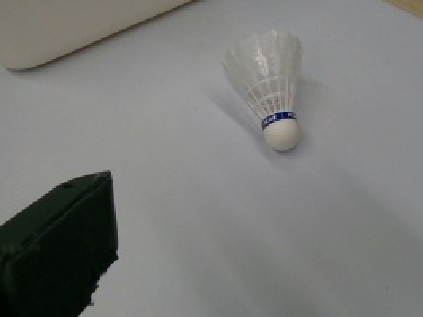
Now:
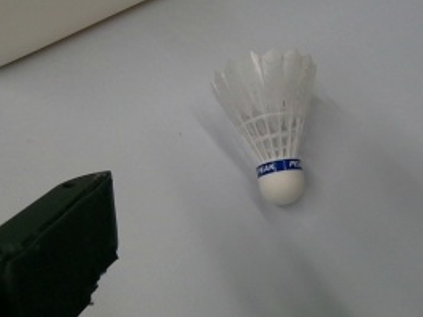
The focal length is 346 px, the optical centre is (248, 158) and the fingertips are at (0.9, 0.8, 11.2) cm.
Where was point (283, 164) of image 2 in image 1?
[281, 115]
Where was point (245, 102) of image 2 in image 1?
[251, 70]
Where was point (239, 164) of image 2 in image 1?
[245, 127]
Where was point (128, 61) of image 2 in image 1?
[148, 58]
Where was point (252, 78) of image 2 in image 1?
[255, 51]
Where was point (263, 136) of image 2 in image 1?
[266, 95]
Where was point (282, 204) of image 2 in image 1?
[282, 150]
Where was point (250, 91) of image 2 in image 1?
[255, 61]
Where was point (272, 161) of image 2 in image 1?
[274, 114]
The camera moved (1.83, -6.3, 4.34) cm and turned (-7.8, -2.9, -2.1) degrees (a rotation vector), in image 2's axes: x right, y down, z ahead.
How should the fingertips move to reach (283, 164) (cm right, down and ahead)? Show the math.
Same point in image 1: (281, 115)
Lens distortion: small
Without the rotation = (281, 115) rotated by (7.8, 2.9, 2.1) degrees = (302, 67)
Parallax in y = 67 - 164 = -97 px
Pixels from centre = 67 - 158 = -91 px
Depth = (focal length * move down - pixels from centre * move ahead) / parallax = (346 * (-6.3) - (-91) * 4.34) / (-97) = (-2179.8 - (-394.94)) / (-97) = -1784.86 / (-97) = 18.4 cm
Right of the camera = (x - centre x) * depth / focal length = (283 - 248) * 18.4 / 346 = 1.9 cm
Down from the camera = (y - centre y) * depth / focal length = (164 - 158) * 18.4 / 346 = 0.3 cm
From the fingertips = (right, down, depth) - fingertips = (1.9, 0.3, 18.4) - (0.9, 0.8, 11.2) = (1.0, -0.5, 7.2) cm
If I closed now, would that point be between the fingertips? no
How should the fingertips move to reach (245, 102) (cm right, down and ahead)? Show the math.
Same point in image 1: (251, 70)
Lens distortion: small
Without the rotation = (251, 70) rotated by (7.8, 2.9, 2.1) degrees = (273, 18)
Parallax in y = 18 - 102 = -84 px
Pixels from centre = 18 - 158 = -140 px
Depth = (focal length * move down - pixels from centre * move ahead) / parallax = (346 * (-6.3) - (-140) * 4.34) / (-84) = (-2179.8 - (-607.6)) / (-84) = -1572.2 / (-84) = 18.7 cm
Right of the camera = (x - centre x) * depth / focal length = (245 - 248) * 18.7 / 346 = -0.2 cm
Down from the camera = (y - centre y) * depth / focal length = (102 - 158) * 18.7 / 346 = -3.0 cm
From the fingertips = (right, down, depth) - fingertips = (-0.2, -3.0, 18.7) - (0.9, 0.8, 11.2) = (-1.1, -3.8, 7.5) cm
If I closed now, would that point be between the fingertips? no
